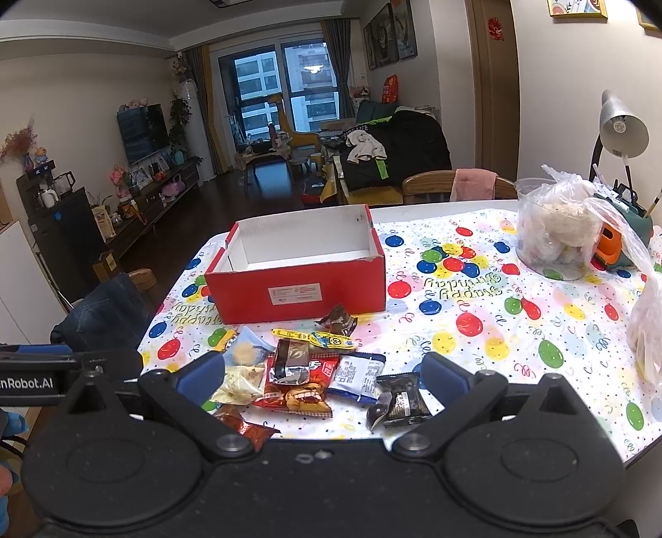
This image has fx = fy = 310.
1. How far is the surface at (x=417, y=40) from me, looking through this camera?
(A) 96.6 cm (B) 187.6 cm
(B)
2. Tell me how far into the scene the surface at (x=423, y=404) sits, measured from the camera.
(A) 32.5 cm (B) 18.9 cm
(A)
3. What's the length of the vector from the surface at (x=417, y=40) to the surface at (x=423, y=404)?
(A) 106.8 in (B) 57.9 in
(A)
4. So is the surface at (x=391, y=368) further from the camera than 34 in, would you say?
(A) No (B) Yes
(A)
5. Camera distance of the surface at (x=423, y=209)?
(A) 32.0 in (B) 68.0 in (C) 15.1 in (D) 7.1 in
(A)
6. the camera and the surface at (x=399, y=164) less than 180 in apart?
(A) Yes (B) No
(A)
